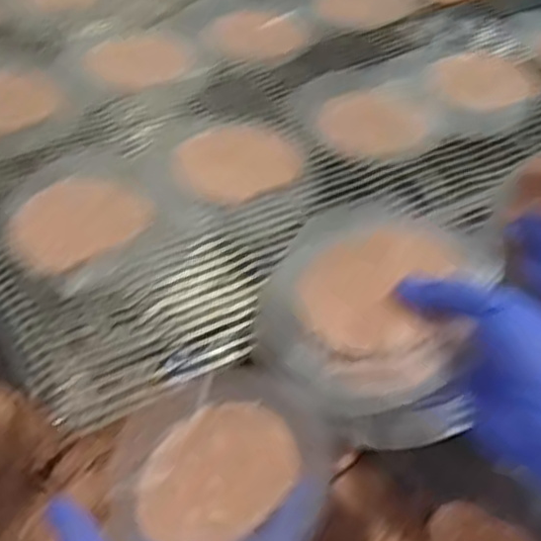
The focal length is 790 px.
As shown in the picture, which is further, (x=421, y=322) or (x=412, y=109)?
(x=412, y=109)

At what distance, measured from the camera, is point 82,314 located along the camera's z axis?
0.463 meters

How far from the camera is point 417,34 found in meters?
0.699

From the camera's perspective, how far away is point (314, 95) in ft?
2.118

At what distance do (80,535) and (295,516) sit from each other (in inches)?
4.08

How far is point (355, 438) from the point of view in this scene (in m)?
0.403

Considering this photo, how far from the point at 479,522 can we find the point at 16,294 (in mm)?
341

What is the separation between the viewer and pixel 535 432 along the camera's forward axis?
0.367 m

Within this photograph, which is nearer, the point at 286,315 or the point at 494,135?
the point at 286,315

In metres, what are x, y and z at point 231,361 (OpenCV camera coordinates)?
(-0.022, 0.051, 0.446)

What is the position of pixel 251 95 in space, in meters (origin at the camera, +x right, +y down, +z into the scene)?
(-0.016, -0.144, 0.647)

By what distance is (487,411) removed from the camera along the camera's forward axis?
38.2 centimetres

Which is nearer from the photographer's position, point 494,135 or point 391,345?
point 391,345

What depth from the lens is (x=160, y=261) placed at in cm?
49.1

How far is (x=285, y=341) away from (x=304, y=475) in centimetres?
7.5

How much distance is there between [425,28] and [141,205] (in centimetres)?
33.9

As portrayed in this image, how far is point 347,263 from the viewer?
45.2cm

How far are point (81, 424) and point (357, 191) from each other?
246 mm

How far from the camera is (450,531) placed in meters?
0.560

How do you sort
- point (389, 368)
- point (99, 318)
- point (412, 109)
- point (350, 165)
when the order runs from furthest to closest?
point (412, 109) → point (350, 165) → point (99, 318) → point (389, 368)

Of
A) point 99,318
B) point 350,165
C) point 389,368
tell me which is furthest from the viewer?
point 350,165

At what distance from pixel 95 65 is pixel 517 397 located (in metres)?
0.430

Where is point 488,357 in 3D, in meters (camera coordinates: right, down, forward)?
(0.104, 0.041, 0.388)
